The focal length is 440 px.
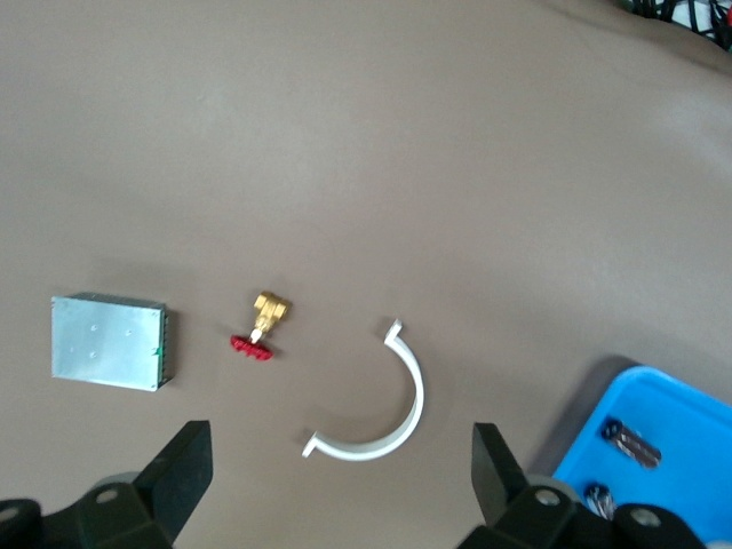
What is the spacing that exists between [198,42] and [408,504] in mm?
609

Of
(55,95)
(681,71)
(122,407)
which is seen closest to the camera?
(681,71)

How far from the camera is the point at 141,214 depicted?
527 millimetres

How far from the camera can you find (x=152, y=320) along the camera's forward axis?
0.506 meters

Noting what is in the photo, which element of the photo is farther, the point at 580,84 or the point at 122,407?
the point at 122,407

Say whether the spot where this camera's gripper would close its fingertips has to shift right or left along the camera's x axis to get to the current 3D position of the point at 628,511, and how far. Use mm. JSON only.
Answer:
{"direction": "right", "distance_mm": 68}

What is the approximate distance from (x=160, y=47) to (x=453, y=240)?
39.9 centimetres

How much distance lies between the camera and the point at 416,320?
52.8cm

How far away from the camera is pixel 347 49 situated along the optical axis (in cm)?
48.8

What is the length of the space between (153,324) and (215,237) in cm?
12.2

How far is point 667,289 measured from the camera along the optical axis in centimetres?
50.6

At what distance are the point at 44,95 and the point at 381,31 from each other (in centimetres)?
39.8

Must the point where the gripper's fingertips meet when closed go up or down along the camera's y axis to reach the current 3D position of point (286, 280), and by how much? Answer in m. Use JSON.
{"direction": "up", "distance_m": 0.061}

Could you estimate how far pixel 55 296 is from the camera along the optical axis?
20.05 inches

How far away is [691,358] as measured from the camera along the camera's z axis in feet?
1.693

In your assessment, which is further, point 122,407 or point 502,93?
point 122,407

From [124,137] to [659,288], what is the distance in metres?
0.646

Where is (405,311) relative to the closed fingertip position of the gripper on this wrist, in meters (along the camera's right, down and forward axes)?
(0.053, -0.024, 0.363)

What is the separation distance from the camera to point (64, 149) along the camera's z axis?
20.50 inches

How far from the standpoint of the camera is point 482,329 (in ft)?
1.723

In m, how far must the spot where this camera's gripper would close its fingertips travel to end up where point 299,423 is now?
0.416

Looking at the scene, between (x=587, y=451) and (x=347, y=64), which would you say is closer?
(x=347, y=64)

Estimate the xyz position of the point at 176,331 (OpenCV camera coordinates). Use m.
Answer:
(-0.239, 0.064, 0.546)

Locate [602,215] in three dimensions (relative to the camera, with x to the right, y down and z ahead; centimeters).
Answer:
(26.3, -7.2, 49.9)

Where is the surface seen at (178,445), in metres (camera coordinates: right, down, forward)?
(-0.057, 0.050, 0.132)

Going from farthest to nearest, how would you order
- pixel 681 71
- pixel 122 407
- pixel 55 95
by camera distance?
1. pixel 122 407
2. pixel 55 95
3. pixel 681 71

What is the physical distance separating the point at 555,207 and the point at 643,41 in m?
0.194
